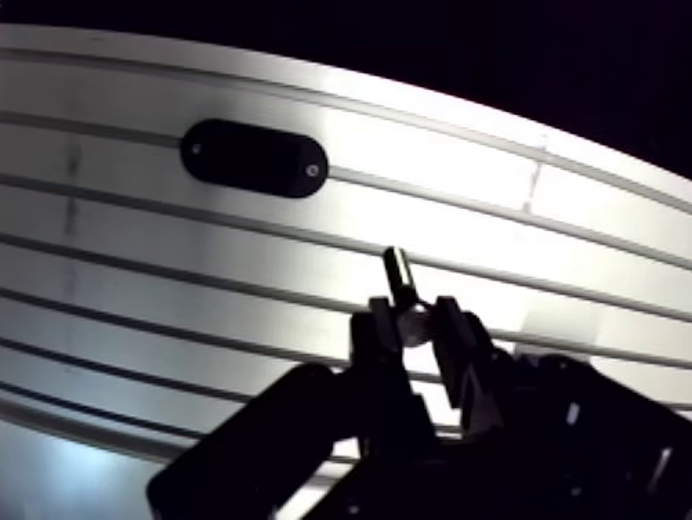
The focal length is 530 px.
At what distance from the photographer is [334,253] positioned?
39.4 cm

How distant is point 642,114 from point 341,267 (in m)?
0.28

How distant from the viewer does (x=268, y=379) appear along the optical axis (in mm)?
426

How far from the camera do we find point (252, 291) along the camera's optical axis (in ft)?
1.32

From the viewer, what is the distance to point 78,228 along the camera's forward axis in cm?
37.1

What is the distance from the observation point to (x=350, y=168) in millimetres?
374

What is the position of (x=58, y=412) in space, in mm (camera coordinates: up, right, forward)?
(-142, -264, 424)

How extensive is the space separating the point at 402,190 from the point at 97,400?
316mm

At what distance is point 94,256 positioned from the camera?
0.38 metres

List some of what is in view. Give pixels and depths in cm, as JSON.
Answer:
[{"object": "flat black oblong holder", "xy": [253, 156], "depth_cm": 35.7}]

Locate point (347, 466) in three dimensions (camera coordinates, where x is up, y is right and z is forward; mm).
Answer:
(-190, 3, 462)

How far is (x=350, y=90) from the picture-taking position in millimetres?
356

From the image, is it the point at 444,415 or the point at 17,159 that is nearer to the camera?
the point at 17,159

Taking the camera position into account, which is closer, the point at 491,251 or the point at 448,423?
the point at 491,251

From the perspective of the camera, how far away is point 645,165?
38.9cm

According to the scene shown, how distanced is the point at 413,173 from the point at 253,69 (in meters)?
0.14

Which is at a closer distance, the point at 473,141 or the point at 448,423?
the point at 473,141
